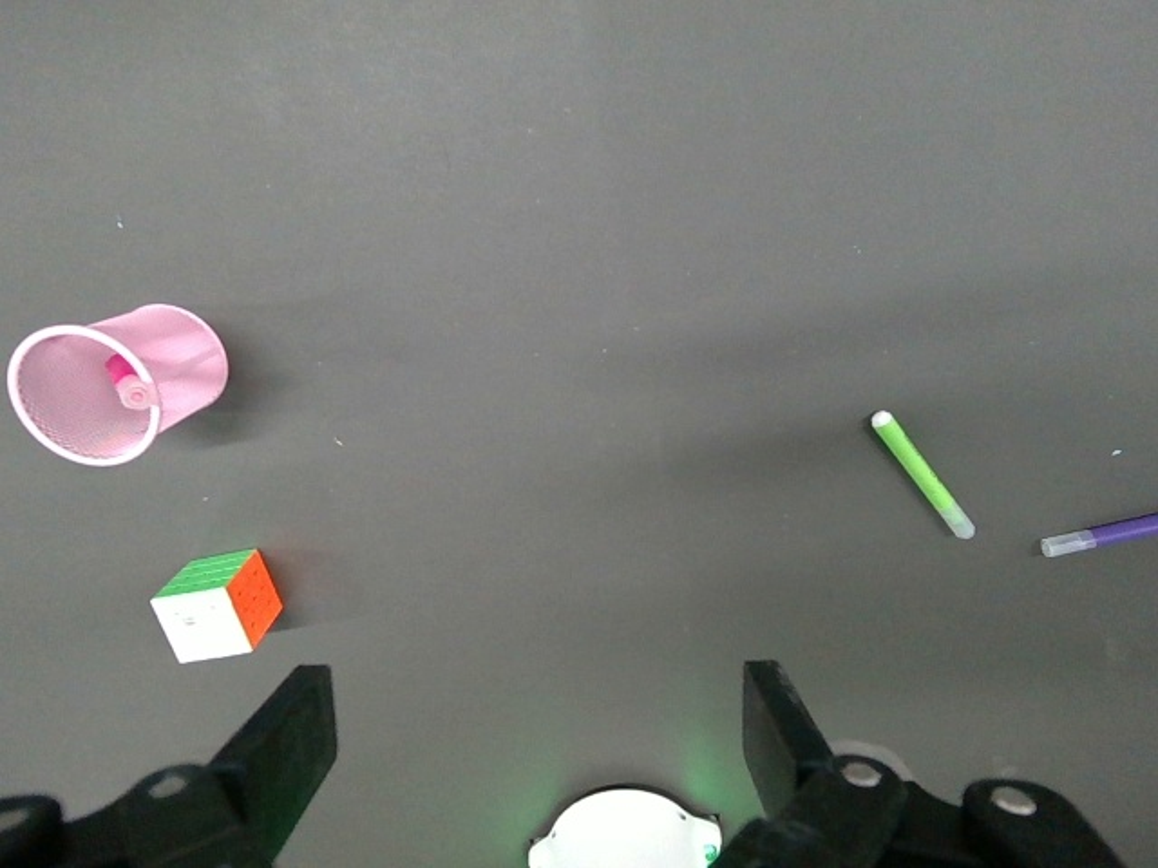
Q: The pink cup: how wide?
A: The width of the pink cup is 0.085 metres.
